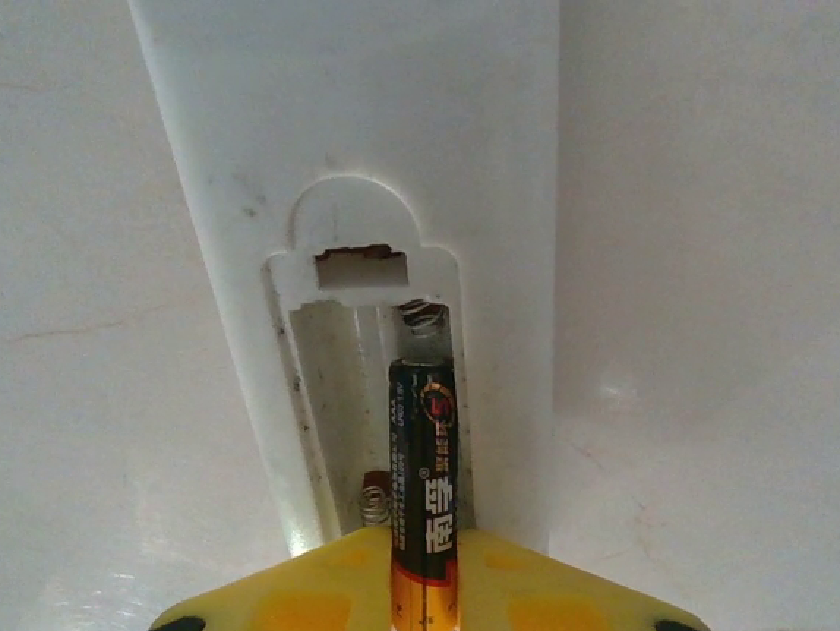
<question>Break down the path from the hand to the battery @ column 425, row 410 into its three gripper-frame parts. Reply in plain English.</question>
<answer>To get to the battery: 0.1 cm left, 3.1 cm up and 0.5 cm back.</answer>
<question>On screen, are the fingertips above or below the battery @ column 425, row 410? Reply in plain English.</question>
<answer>In the photo, the fingertips are below the battery @ column 425, row 410.</answer>
